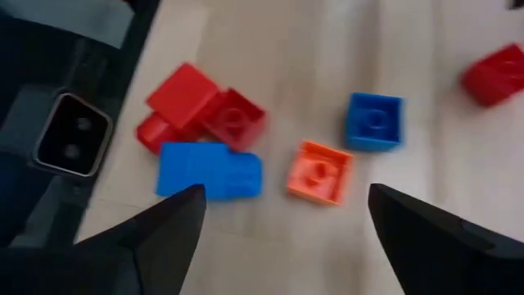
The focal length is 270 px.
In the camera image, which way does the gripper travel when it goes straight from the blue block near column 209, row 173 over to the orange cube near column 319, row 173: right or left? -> right
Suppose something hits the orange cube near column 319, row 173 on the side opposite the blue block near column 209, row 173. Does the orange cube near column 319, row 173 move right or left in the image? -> left
